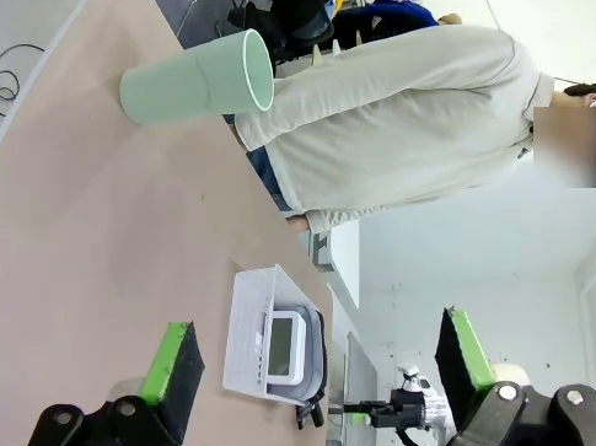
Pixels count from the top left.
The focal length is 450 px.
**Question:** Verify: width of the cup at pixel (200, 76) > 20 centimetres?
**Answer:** no

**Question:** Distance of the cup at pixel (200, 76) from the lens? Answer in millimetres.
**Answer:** Maybe 434 millimetres.

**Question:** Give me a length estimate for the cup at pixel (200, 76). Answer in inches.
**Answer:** Estimated 6.9 inches.

